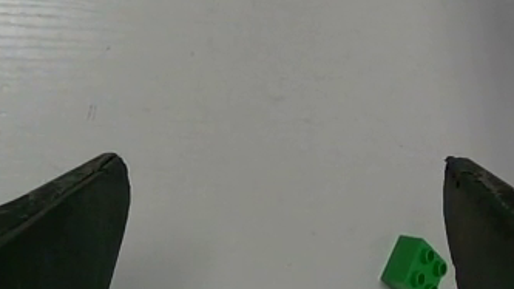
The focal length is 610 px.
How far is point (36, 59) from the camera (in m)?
0.247
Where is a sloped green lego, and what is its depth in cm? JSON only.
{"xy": [414, 272], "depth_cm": 37.3}
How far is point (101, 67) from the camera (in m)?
0.265
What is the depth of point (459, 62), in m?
0.444
